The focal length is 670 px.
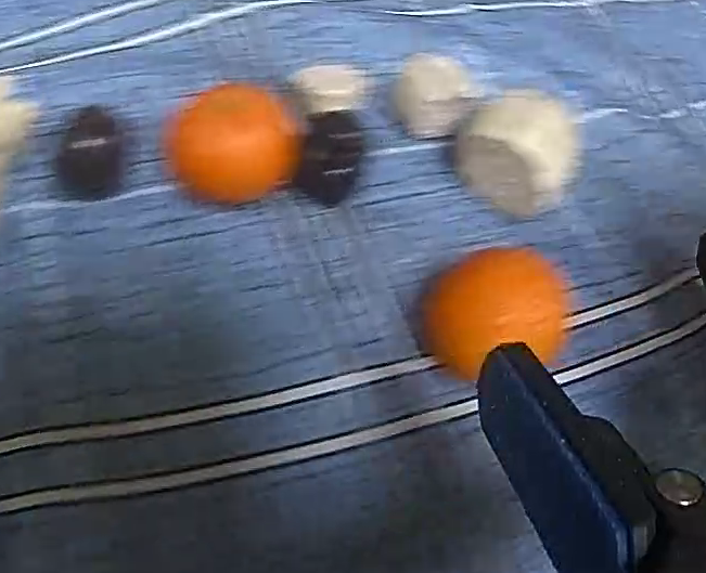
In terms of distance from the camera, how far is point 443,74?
19.8 centimetres

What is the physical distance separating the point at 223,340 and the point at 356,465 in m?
0.045

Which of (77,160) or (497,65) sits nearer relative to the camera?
(77,160)

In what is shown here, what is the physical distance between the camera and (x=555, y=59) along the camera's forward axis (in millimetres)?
242

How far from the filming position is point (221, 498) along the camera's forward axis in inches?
5.73

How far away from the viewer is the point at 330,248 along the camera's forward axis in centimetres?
18.5

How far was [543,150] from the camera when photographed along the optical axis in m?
0.180

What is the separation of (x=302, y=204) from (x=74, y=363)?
0.255 ft

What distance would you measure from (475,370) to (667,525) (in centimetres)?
8.4

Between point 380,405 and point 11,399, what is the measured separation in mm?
90

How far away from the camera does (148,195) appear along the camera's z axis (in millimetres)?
184

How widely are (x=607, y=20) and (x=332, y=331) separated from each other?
0.195m

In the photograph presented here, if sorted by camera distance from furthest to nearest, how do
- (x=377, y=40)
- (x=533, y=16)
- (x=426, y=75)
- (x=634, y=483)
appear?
(x=533, y=16), (x=377, y=40), (x=426, y=75), (x=634, y=483)

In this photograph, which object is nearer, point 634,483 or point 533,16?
point 634,483

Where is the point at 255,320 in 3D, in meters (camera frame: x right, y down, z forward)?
(-0.025, 0.009, 0.170)

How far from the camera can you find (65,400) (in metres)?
0.150

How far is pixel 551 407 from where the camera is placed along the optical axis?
10.0cm

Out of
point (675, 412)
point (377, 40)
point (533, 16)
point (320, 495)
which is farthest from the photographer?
point (533, 16)

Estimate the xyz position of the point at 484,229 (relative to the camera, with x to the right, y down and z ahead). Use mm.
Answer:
(39, -16, 196)

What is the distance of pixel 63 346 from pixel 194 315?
3.4cm

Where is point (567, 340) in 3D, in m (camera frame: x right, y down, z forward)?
(0.059, 0.016, 0.179)

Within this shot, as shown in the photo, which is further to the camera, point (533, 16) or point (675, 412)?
point (533, 16)

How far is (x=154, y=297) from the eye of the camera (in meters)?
0.168
